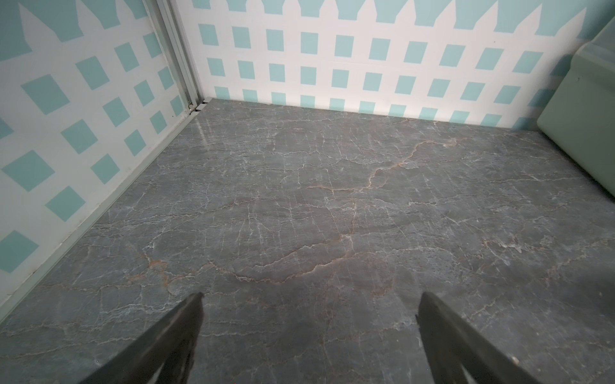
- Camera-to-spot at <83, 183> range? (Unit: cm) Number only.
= 28
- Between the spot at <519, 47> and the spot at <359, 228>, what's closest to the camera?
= spot at <359, 228>
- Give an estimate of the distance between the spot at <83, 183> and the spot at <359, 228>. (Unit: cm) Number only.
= 36
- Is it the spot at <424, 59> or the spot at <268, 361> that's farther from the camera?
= spot at <424, 59>
